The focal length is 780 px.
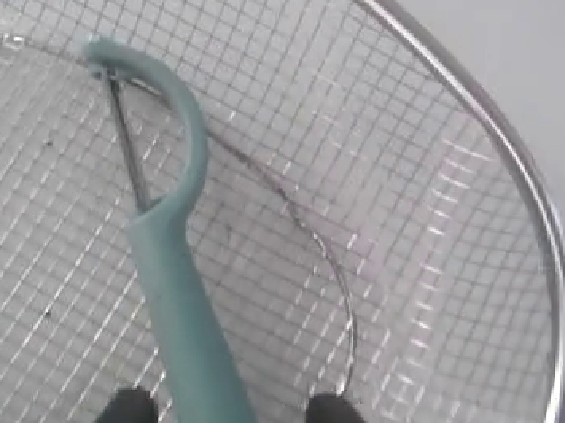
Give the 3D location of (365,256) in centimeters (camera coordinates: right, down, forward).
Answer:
(2.8, 1.6, 26.9)

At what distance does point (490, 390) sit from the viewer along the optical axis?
0.860ft

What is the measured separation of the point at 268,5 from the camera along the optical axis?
0.258 meters

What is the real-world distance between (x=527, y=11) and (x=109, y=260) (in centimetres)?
18.3

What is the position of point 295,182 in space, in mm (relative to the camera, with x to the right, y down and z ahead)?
(4, -10, 277)

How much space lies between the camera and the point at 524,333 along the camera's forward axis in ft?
0.837

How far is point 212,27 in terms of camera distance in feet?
0.888

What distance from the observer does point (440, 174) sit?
246 mm

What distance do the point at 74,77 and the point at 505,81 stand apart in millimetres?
158

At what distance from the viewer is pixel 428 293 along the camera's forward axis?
25.8 centimetres

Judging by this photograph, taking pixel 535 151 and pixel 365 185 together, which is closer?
pixel 365 185

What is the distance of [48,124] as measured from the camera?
0.274 meters

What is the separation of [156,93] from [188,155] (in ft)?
0.092

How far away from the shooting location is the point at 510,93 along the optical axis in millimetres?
300

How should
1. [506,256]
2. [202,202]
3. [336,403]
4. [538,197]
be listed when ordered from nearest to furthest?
[336,403] → [538,197] → [506,256] → [202,202]

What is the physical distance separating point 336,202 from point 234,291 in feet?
0.153

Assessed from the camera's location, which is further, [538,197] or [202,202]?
[202,202]

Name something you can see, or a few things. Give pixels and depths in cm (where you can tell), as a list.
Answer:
- teal peeler (185,325): 23.7 cm
- wire basket (543,261)
